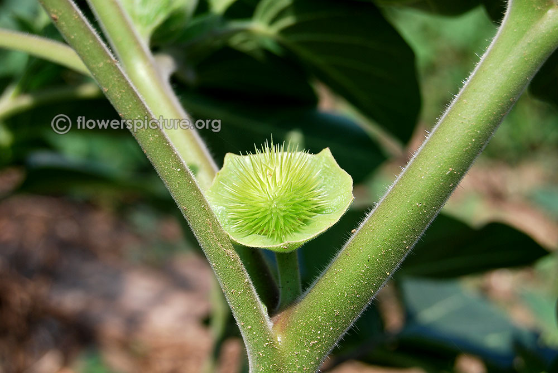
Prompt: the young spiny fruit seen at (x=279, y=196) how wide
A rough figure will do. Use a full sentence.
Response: The real-world width of the young spiny fruit seen at (x=279, y=196) is close to 3 cm.

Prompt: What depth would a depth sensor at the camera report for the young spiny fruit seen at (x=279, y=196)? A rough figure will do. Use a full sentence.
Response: Measured from the camera, the young spiny fruit seen at (x=279, y=196) is 16 cm away.

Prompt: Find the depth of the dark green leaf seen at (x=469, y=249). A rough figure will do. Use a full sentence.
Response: In this image, the depth of the dark green leaf seen at (x=469, y=249) is roughly 29 cm.

